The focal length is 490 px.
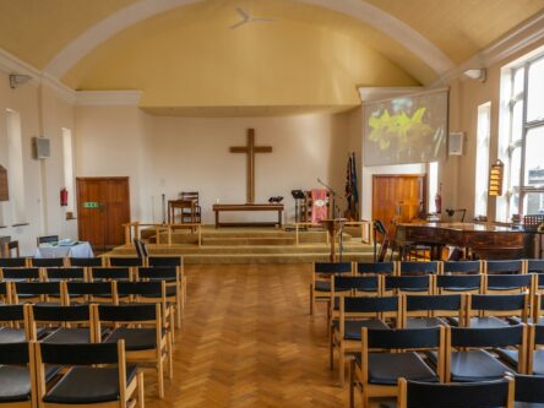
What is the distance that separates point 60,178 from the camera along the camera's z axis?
33.2 feet

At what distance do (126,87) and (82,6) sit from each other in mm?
3016

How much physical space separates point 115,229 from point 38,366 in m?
9.75

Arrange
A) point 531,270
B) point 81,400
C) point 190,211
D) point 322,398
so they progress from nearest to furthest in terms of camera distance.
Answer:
1. point 81,400
2. point 322,398
3. point 531,270
4. point 190,211

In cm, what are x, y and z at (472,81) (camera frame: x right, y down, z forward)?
(353, -214, 903)

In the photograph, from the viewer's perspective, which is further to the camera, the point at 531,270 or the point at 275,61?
the point at 275,61

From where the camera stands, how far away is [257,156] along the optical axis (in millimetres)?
13164

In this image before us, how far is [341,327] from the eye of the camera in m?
3.27

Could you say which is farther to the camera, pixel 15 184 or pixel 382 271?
pixel 15 184

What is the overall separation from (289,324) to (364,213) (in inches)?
275

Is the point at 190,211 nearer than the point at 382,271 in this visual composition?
No

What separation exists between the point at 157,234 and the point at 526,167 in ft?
22.4

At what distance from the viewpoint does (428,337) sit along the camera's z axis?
2.39 m

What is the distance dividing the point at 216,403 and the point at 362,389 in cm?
104

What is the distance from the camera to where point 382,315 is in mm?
3957

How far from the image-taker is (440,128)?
9856 millimetres

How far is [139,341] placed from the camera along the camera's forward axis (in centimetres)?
307

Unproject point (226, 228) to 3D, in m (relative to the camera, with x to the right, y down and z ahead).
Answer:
(-1.10, 0.60, 11.57)

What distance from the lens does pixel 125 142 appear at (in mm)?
11397

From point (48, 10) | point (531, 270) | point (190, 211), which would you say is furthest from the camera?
point (190, 211)

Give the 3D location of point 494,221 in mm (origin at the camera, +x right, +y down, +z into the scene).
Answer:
(3600, 299, 8136)

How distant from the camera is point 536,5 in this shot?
22.1 ft

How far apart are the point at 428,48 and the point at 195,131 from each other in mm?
6217
